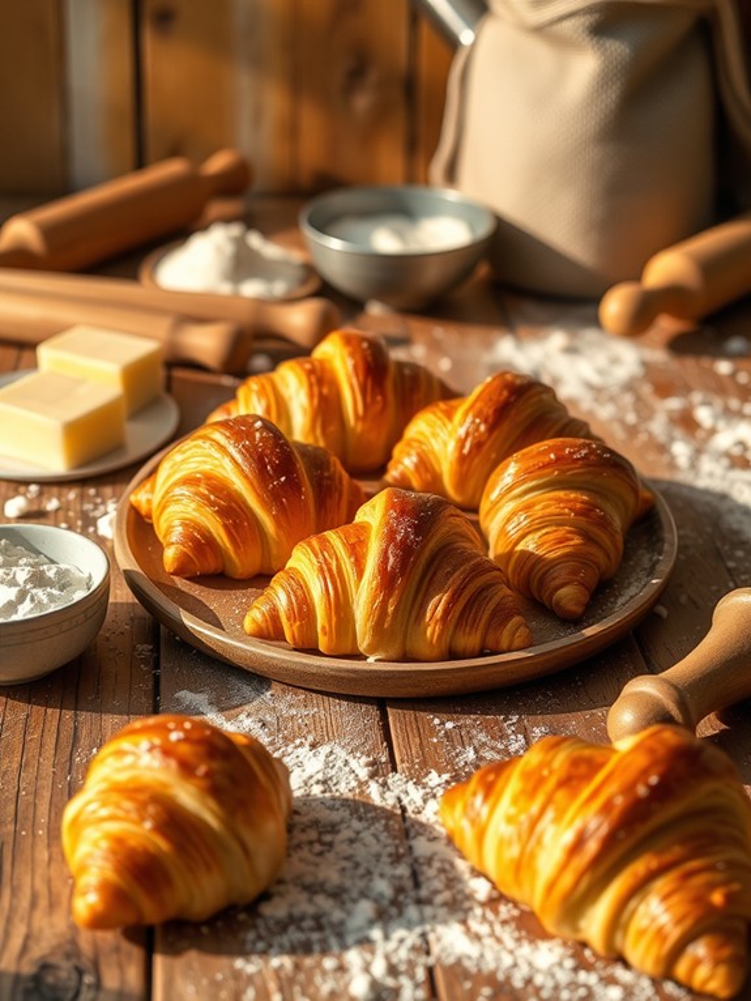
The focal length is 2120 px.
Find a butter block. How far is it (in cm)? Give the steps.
Position in the image: (107, 361)
Opposite edges: (39, 344), (163, 378)
Apparent span = sqrt((163 - 39)^2 + (378 - 344)^2) = 129 px
True span: about 8.1 cm
Distance from the camera = focal length * true span / apparent span = 2120 * 8.1 / 129 = 133.1 cm
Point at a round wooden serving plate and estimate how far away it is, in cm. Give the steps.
Position in the image: (393, 680)
Opposite edges: (146, 609), (636, 621)
Apparent span = sqrt((636 - 146)^2 + (621 - 609)^2) = 490 px
True span: about 25.3 cm
Distance from the camera = focal length * true span / apparent span = 2120 * 25.3 / 490 = 109.5 cm
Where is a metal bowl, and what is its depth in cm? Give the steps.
Position in the image: (388, 258)
Opposite edges: (304, 237), (487, 242)
Apparent span = sqrt((487 - 304)^2 + (242 - 237)^2) = 183 px
True span: about 13.1 cm
Distance from the camera = focal length * true span / apparent span = 2120 * 13.1 / 183 = 151.8 cm
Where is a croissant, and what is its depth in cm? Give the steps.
Position in the image: (393, 587)
Opposite edges: (252, 603), (506, 584)
Apparent span = sqrt((506 - 252)^2 + (603 - 584)^2) = 255 px
True span: about 12.7 cm
Distance from the camera = focal length * true span / apparent span = 2120 * 12.7 / 255 = 105.6 cm
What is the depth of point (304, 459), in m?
1.14
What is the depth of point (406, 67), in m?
1.73
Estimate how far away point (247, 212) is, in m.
1.73
